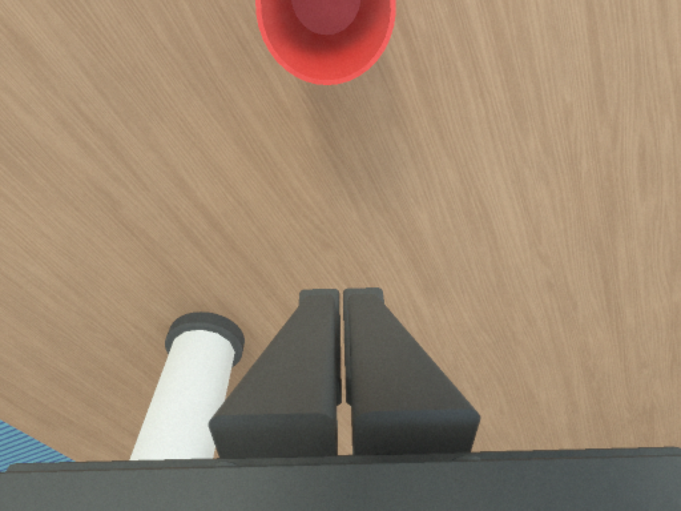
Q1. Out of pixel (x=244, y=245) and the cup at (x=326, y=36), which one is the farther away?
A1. Pixel (x=244, y=245).

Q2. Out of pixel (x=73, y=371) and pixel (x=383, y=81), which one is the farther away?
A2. Pixel (x=73, y=371).

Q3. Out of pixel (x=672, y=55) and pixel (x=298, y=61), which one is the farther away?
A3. Pixel (x=672, y=55).

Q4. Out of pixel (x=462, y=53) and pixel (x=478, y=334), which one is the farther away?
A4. Pixel (x=478, y=334).

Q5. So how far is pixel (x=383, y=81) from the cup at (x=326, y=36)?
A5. 5.7 cm.

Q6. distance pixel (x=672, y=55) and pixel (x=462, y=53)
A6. 16.7 cm.

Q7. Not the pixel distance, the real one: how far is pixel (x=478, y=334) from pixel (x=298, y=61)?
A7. 39.2 cm.

